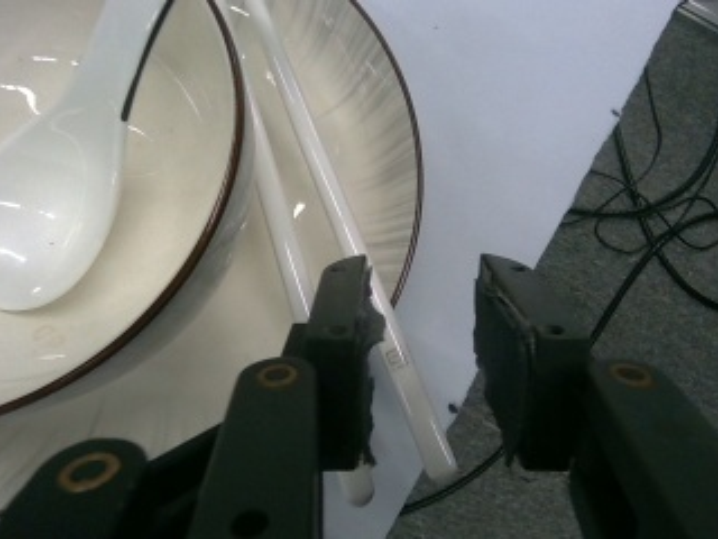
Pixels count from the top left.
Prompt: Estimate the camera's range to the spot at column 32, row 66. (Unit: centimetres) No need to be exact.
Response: ~14 centimetres

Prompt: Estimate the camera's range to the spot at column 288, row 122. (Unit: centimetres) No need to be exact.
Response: ~16 centimetres

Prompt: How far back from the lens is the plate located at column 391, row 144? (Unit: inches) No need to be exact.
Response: ~6 inches

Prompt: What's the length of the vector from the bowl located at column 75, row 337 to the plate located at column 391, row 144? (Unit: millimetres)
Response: ~105 millimetres

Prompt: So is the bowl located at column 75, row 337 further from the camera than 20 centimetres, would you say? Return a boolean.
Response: false

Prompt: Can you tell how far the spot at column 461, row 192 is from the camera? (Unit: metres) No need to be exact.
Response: ~0.17 metres

